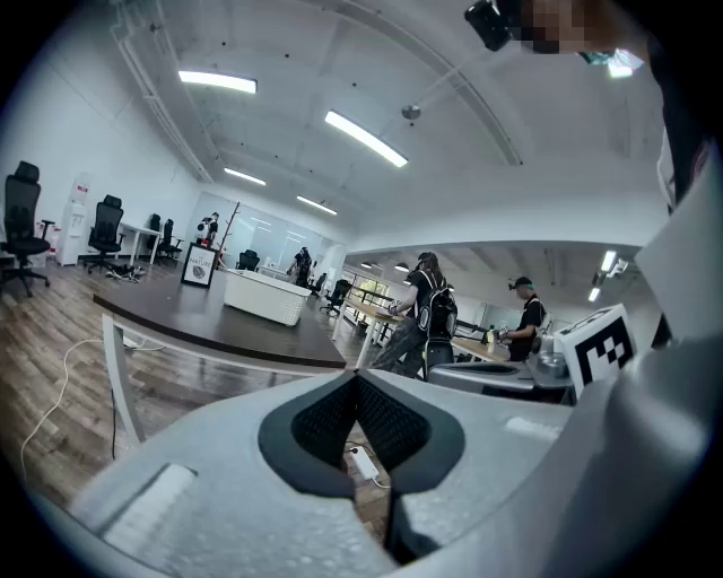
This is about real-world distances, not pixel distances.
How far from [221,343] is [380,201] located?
16.928ft

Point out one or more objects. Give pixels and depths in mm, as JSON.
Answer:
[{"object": "framed sign", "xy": [201, 266], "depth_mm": 683}, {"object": "basket", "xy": [266, 297], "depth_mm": 633}, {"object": "desk", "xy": [226, 326], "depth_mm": 447}]

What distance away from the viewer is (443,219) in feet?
9.568

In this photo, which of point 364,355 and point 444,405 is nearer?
point 444,405

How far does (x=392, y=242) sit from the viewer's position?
13.344 feet

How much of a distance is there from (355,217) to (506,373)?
620.8 cm

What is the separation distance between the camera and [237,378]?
115.1cm

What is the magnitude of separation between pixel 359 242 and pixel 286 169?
122.80 inches

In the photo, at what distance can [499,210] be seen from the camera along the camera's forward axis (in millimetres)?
2008

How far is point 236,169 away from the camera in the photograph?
3419 mm

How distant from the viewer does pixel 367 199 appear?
4.764m

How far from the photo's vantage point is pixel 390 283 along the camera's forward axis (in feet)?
17.796

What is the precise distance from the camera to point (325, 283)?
18.153 feet

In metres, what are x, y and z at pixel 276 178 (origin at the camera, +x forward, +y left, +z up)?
(4.656, 2.620, 3.464)

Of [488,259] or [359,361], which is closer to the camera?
[359,361]

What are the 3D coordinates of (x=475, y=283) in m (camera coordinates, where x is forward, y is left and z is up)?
(4.027, -3.105, 0.071)

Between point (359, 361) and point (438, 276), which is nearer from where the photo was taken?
point (438, 276)

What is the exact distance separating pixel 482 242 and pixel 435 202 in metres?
1.430
